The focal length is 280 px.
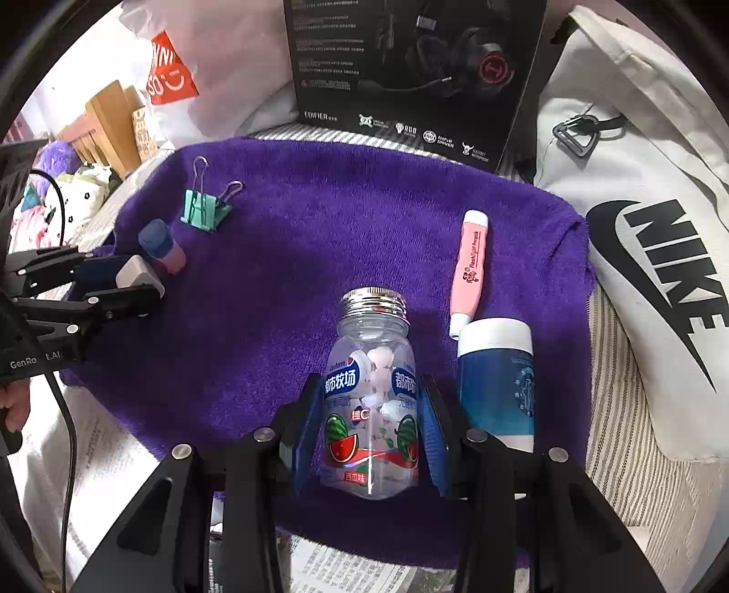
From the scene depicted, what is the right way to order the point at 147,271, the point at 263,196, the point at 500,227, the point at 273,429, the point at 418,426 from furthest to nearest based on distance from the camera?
the point at 263,196, the point at 500,227, the point at 147,271, the point at 418,426, the point at 273,429

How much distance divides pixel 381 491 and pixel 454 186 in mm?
174

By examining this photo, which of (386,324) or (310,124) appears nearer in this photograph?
(386,324)

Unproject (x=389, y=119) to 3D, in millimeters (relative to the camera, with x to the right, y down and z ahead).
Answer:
(17, -173, 211)

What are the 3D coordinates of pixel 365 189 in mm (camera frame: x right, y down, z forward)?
(-4, -85, 184)

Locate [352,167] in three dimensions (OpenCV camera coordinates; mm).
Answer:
(-13, -99, 176)

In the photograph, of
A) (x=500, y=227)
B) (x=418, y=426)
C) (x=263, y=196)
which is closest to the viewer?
(x=418, y=426)

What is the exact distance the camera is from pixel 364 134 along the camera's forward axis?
0.776 ft

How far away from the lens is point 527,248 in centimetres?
15.8

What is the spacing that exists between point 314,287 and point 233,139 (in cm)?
15.8

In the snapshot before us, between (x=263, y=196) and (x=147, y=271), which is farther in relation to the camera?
(x=263, y=196)

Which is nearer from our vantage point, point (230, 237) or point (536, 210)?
point (536, 210)

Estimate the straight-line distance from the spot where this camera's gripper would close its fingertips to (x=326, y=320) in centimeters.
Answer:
4.3

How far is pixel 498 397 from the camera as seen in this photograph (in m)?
0.10

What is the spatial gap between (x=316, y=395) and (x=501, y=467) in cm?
7.0

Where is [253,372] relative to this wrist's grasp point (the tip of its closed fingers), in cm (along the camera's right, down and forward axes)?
(-6.2, -0.5, 0.4)

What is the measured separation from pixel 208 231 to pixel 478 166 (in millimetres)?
231

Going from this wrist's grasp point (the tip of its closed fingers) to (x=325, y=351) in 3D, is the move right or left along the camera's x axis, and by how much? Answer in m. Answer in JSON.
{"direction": "left", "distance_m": 0.024}

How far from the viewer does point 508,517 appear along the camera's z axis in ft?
0.15

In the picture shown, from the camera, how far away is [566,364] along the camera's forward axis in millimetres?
110

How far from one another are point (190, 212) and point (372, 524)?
0.23 meters

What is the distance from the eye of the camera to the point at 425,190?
0.568ft

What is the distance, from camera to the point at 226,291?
0.508ft

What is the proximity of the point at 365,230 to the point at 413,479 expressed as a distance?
0.470 ft

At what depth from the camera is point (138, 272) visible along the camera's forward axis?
0.13 meters

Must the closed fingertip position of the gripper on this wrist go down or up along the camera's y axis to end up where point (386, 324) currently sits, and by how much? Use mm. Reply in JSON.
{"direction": "up", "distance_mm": 31}

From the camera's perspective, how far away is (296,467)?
69mm
